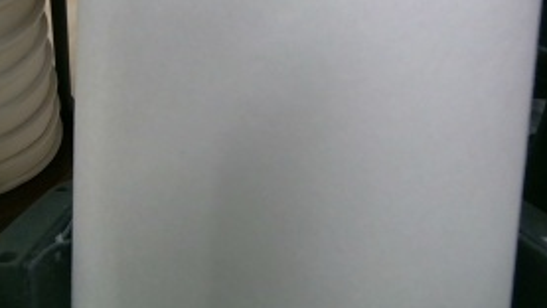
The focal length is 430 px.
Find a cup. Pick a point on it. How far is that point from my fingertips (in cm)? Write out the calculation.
Where the fingertips would meet: at (266, 198), depth ≈ 11.4 cm
Cup: at (305, 170), depth ≈ 5.2 cm
Ahead = object depth - fingertip depth = 5.2 - 11.4 = -6.2 cm
Right of the fingertips ≈ 0.0 cm
Down from the fingertips ≈ -0.7 cm
Distance = √(ahead² + right² + down²) = √((-6.2)² + 0.0² + (-0.7)²) = 6.2 cm
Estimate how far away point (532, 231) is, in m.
0.070
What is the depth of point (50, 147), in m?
0.196
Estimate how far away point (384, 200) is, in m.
0.053
